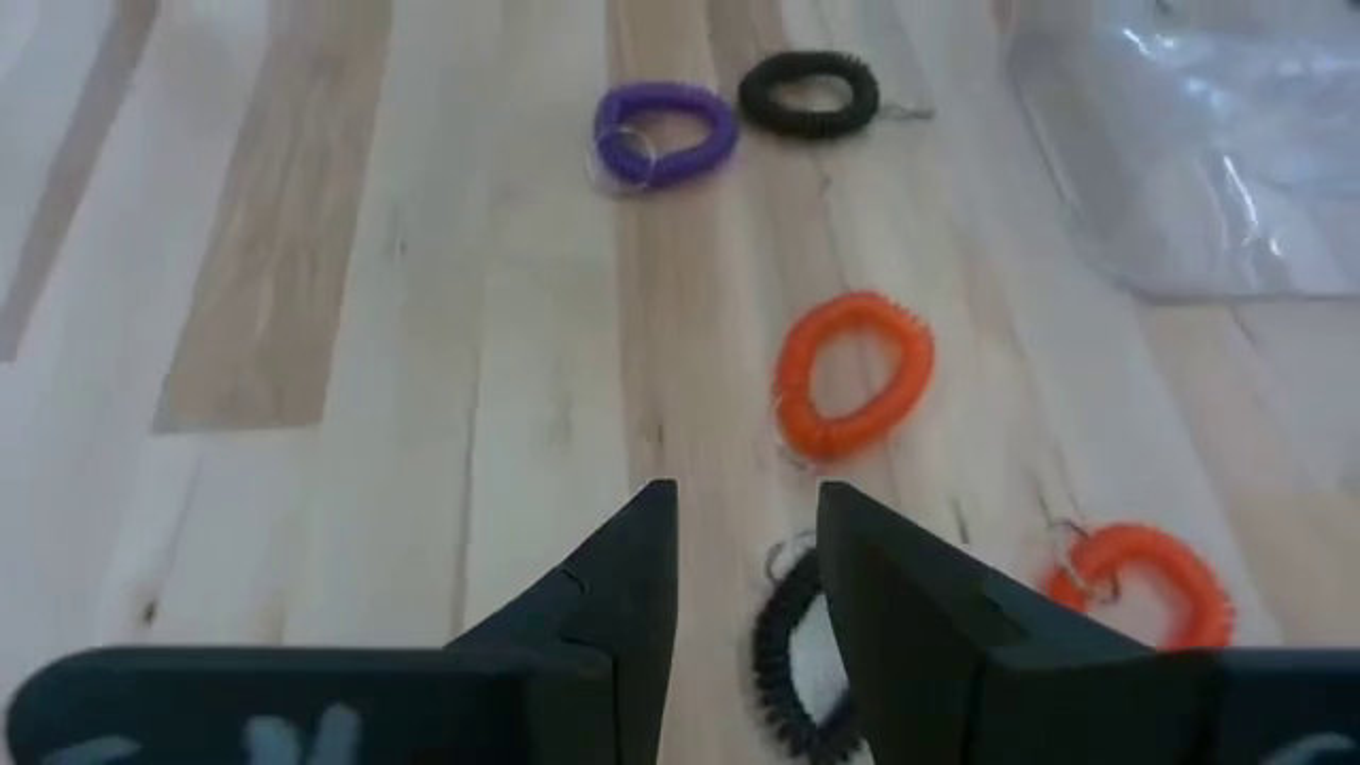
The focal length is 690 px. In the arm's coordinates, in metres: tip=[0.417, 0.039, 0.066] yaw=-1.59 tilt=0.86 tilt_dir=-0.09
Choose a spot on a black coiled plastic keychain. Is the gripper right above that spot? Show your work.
Black coiled plastic keychain: pixel (791, 649)
Going straight down, the gripper lands at: (700, 605)
Error right in the image ≈ 0.023 m
Error up in the image ≈ -0.011 m
Image right, in the arm's axes = (cos(yaw), sin(yaw)) = (cos(-1.59), sin(-1.59)) = (-0.019, -1.000)
Image up, in the arm's axes = (-sin(yaw), cos(yaw)) = (1.000, -0.019)
Move = error right × image right + error up × image up = 0.023 × (-0.019, -1.000) + (-0.011) × (1.000, -0.019) = (-0.011, -0.023) m
Goal = tip + move = (0.417, 0.039) + (-0.011, -0.023) = (0.406, 0.016) m
Distance to move = √((-0.011)² + (-0.023)²) = 0.025 m
Lined up (within 0.02 m)? 0.025 ≥ 0.02, so no
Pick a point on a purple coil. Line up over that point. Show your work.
Purple coil: pixel (664, 132)
Going straight down, the gripper lands at: (700, 605)
Error right in the image ≈ -0.011 m
Error up in the image ≈ 0.172 m
Image right, in the arm's axes = (cos(yaw), sin(yaw)) = (cos(-1.59), sin(-1.59)) = (-0.019, -1.000)
Image up, in the arm's axes = (-sin(yaw), cos(yaw)) = (1.000, -0.019)
Move = error right × image right + error up × image up = -0.011 × (-0.019, -1.000) + 0.172 × (1.000, -0.019) = (0.172, 0.008) m
Goal = tip + move = (0.417, 0.039) + (0.172, 0.008) = (0.589, 0.047) m
Distance to move = √(0.172² + 0.008²) = 0.172 m
Lined up before moving (within 0.02 m)? 0.172 ≥ 0.02, so no
